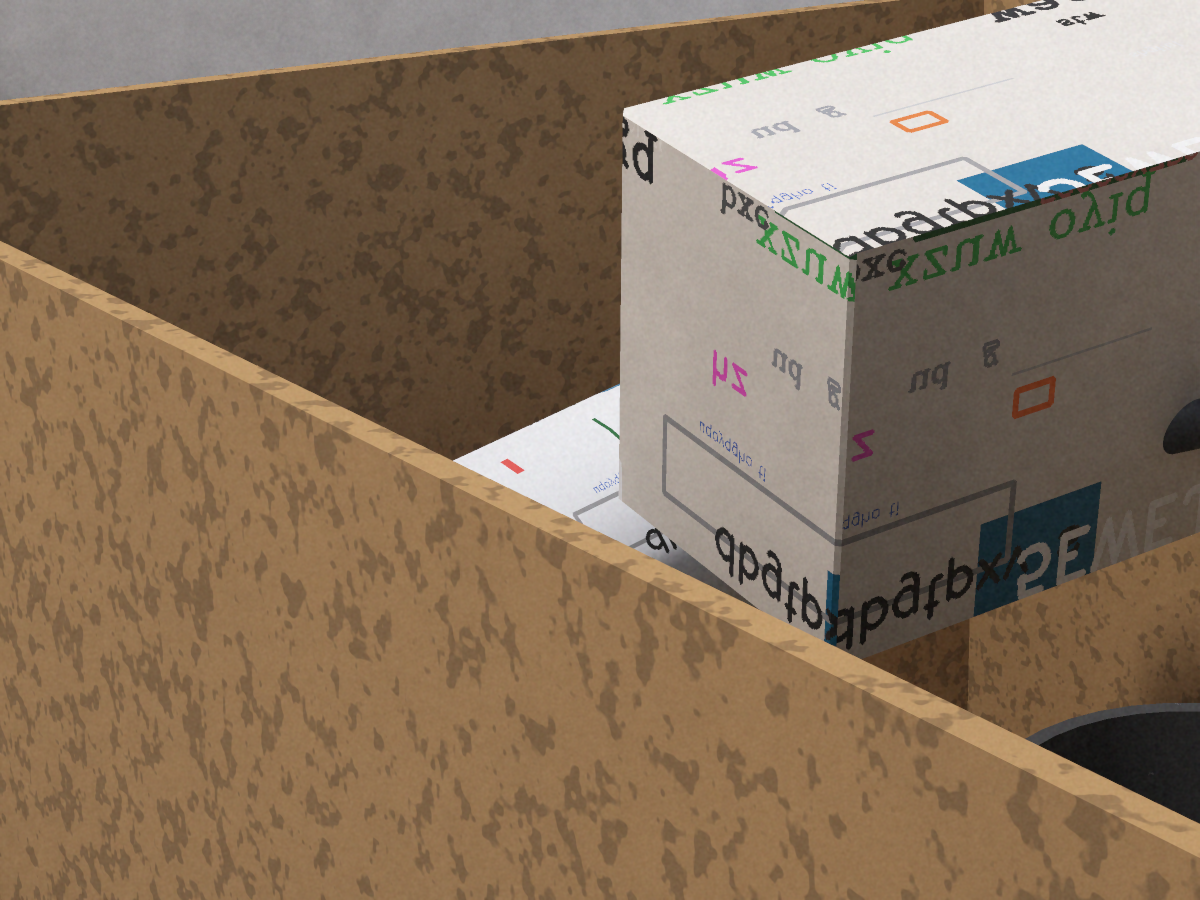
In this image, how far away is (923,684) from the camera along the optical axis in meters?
0.77

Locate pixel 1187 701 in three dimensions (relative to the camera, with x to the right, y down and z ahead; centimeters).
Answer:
(13.5, 5.8, 71.1)

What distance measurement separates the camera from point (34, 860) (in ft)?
1.68

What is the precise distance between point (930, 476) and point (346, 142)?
0.20 m

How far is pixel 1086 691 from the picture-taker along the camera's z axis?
0.74 metres

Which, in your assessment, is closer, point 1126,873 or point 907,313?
point 1126,873

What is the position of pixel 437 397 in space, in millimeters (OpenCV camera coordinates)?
(-35, -11, 675)

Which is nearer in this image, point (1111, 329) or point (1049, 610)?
point (1111, 329)

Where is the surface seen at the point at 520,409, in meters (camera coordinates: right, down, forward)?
(-0.018, -0.009, 0.687)

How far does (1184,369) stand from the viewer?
523 mm

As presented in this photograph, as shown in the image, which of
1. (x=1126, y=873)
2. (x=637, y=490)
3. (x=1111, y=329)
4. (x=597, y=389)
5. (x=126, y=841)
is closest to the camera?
(x=1126, y=873)

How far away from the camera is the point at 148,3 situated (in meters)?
2.81

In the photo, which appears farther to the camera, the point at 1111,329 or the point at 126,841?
the point at 1111,329

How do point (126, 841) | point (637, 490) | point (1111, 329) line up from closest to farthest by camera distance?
point (126, 841) < point (1111, 329) < point (637, 490)

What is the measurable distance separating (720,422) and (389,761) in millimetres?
137

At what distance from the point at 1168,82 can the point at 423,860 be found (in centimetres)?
21.3

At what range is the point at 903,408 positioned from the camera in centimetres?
48.9

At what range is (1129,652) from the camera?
28.55 inches

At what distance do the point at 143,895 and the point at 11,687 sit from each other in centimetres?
5.2

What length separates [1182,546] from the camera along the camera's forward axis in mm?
703

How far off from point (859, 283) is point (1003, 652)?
0.31m

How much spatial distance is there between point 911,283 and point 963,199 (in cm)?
1.8

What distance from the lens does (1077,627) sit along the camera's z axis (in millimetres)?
740
